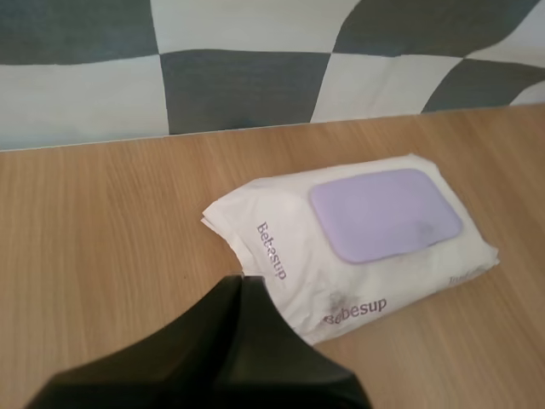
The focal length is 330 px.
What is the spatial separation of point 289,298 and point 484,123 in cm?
41.2

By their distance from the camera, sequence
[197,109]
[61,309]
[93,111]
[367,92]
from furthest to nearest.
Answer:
[367,92] → [197,109] → [93,111] → [61,309]

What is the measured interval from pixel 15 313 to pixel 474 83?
51.9 cm

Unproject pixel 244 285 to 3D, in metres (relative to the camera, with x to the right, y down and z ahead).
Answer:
(-0.012, 0.029, 0.119)

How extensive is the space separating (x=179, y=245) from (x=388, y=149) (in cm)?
27.2

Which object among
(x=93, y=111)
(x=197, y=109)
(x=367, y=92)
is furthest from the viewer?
(x=367, y=92)

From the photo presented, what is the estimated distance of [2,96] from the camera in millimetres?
259

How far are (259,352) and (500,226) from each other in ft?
1.319

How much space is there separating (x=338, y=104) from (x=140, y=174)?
0.227m

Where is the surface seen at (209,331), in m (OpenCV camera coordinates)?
(-0.017, 0.032, 0.082)

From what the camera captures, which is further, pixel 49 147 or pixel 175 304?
pixel 49 147

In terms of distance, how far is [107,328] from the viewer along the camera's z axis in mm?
252

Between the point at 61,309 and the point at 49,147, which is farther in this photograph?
the point at 49,147

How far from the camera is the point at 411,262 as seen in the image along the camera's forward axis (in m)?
0.252

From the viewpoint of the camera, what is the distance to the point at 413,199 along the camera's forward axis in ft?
0.876

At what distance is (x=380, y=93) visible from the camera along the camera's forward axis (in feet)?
1.247

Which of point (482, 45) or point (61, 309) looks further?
point (482, 45)

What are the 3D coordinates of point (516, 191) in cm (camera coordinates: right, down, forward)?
(29.8, -1.6, 41.1)

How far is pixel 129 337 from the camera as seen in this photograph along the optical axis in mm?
252

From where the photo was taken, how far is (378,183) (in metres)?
0.266

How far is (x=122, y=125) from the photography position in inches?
12.24

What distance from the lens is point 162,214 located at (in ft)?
1.029

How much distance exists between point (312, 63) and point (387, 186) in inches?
5.58
